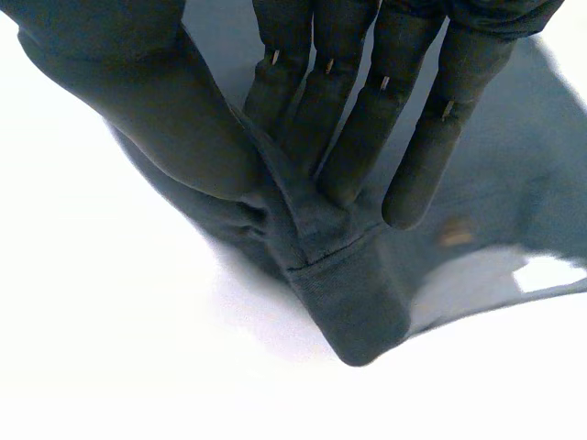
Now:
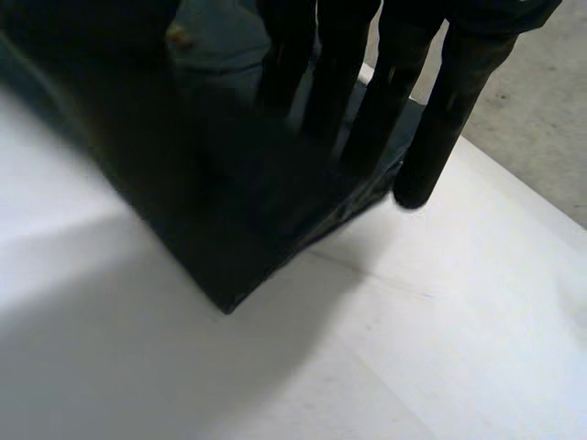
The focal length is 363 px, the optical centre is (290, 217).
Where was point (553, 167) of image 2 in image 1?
out of view
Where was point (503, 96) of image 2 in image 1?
out of view
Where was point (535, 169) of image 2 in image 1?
out of view
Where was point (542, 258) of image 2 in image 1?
out of view
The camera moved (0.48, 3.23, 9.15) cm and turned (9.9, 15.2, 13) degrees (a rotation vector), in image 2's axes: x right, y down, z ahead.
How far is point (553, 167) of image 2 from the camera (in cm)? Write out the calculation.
In image 1: out of view, so can't triangulate
Depth by eye ≈ 53.1 cm
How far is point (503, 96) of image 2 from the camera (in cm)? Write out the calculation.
In image 1: out of view, so can't triangulate
Depth by eye ≈ 54.1 cm
